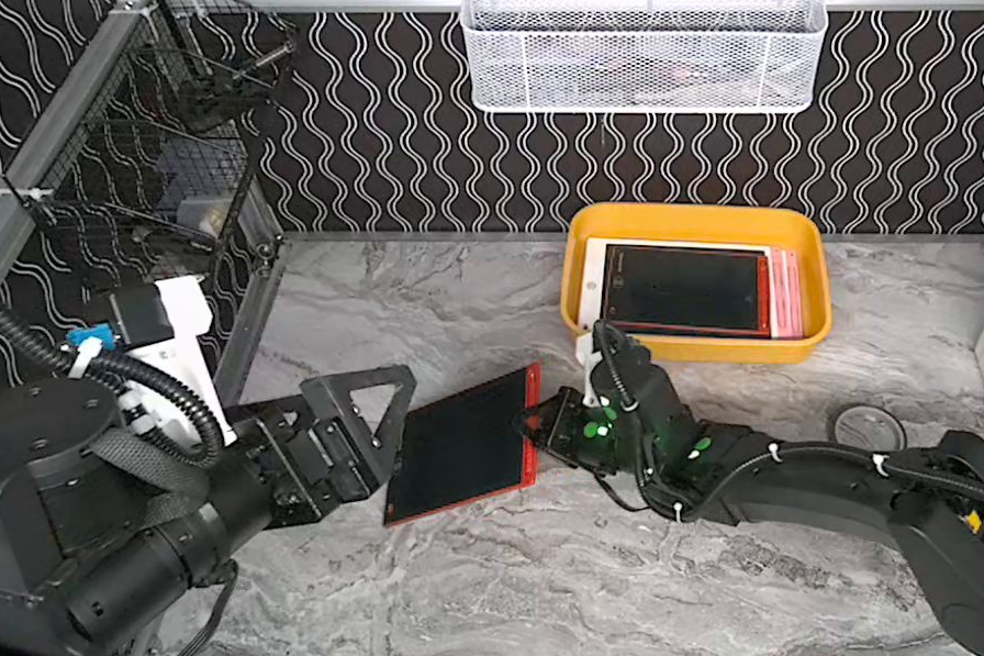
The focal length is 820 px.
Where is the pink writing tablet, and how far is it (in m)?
(787, 302), 1.125 m
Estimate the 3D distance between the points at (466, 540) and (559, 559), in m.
0.110
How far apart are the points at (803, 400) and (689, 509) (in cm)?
41.6
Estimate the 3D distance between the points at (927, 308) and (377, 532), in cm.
78.9
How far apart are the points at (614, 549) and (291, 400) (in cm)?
48.8
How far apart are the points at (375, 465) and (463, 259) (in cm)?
79.2
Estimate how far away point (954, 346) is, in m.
1.110
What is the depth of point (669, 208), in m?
1.229
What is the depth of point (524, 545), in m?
0.927
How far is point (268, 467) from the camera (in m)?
0.423
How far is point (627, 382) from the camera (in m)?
0.705
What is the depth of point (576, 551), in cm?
92.7
